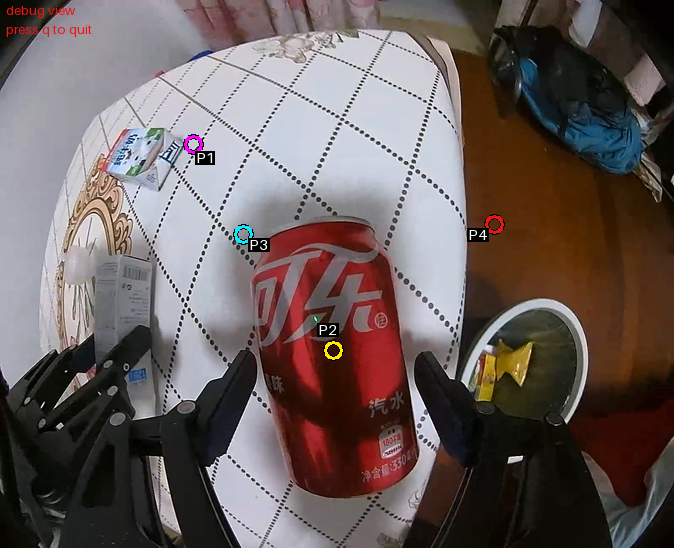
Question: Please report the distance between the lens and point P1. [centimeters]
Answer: 17.3 cm.

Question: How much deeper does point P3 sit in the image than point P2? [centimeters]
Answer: 7.0 cm.

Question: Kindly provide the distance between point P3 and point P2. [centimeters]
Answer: 10.7 cm.

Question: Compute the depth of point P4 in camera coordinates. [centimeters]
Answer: 54.9 cm.

